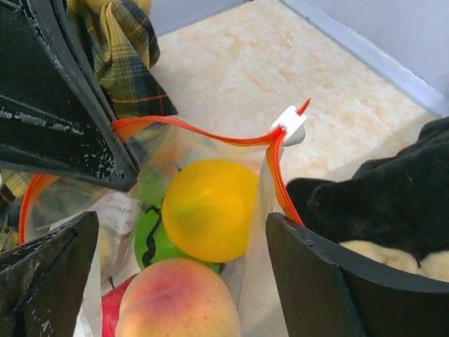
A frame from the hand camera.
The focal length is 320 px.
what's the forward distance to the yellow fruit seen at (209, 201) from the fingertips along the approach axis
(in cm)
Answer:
About 2.7 cm.
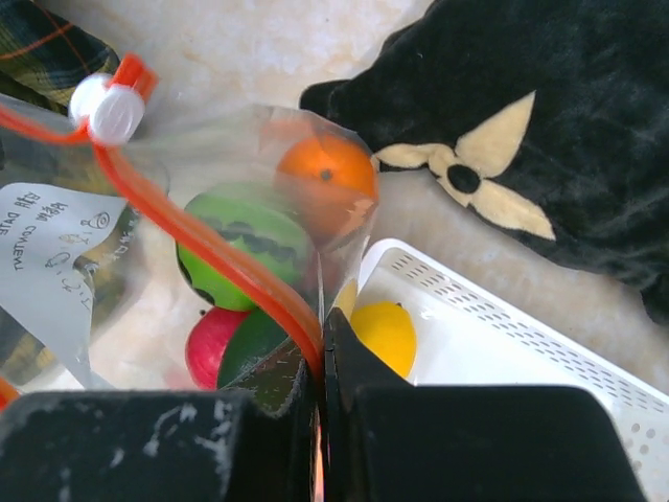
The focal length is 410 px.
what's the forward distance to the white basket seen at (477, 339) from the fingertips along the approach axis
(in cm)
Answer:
About 10.5 cm.
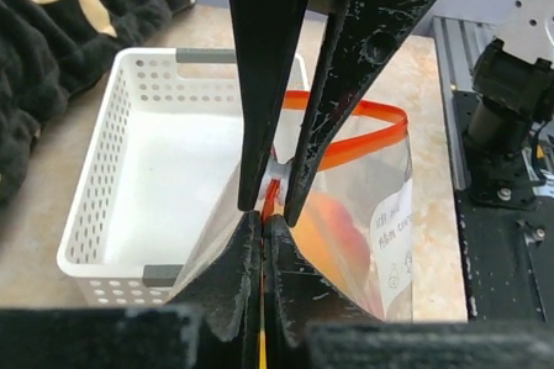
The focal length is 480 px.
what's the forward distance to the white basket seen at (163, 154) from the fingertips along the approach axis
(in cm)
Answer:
About 27.6 cm.
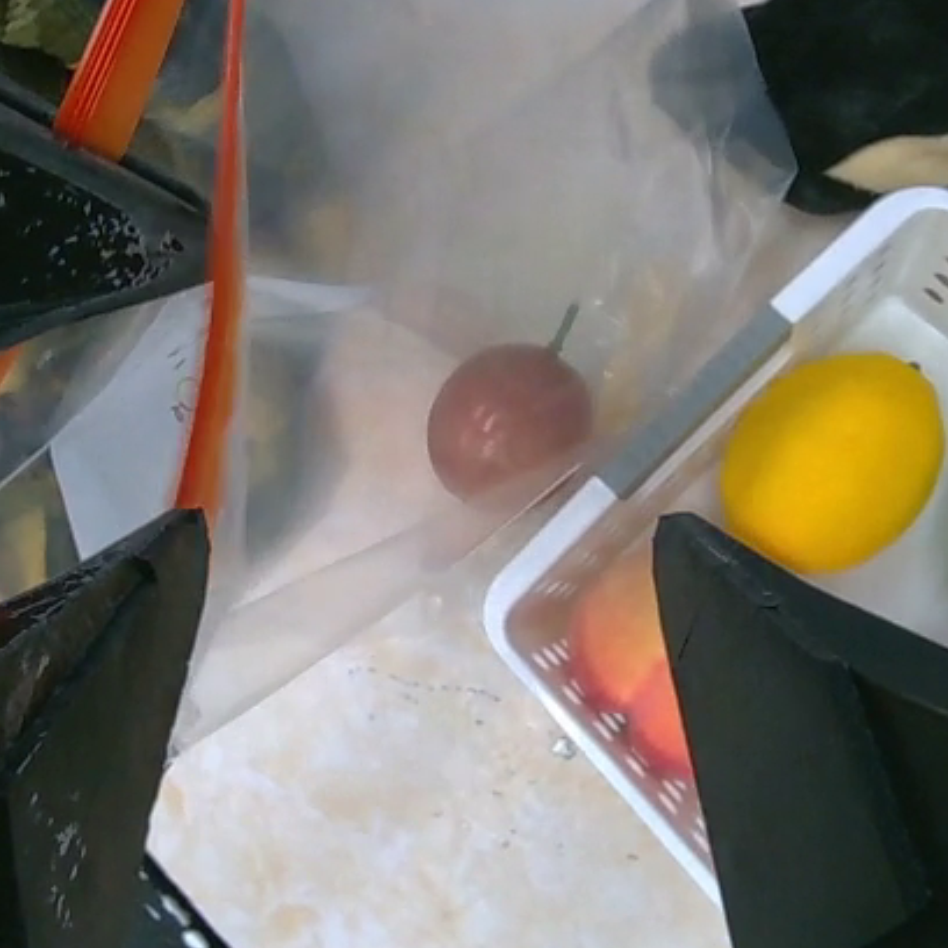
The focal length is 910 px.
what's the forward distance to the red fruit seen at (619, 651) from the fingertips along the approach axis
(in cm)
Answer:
About 4.9 cm.
